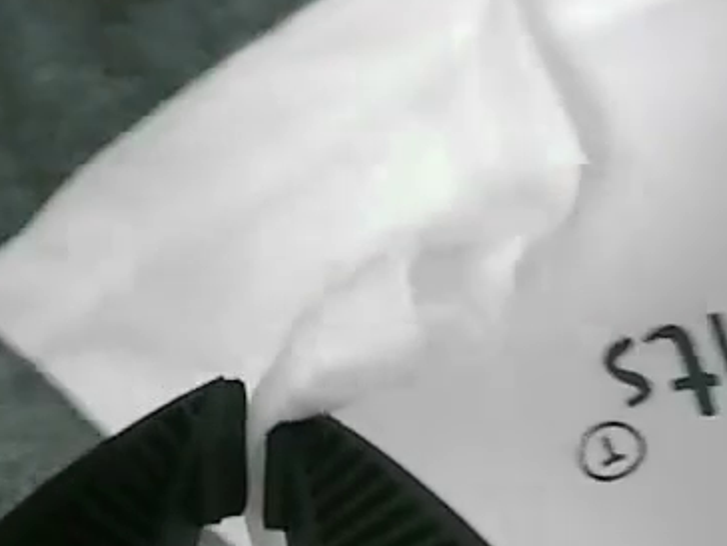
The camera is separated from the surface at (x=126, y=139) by 0.158 m.
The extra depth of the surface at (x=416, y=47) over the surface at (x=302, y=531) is 0.046 m.
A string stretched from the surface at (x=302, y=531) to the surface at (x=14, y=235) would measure 0.091 m.
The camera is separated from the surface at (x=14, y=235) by 0.164 m.
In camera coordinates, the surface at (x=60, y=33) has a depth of 0.151 m.
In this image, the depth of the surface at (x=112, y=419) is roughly 0.168 m.
